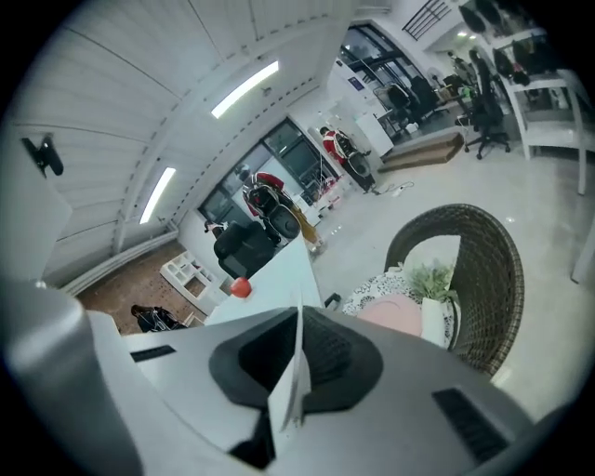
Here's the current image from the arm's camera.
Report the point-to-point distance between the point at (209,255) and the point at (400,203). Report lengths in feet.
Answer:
15
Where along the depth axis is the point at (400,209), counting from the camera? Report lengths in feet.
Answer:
5
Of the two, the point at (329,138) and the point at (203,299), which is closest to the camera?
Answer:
point at (329,138)
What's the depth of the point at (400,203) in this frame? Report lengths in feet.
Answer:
5
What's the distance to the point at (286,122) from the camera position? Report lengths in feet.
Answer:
10
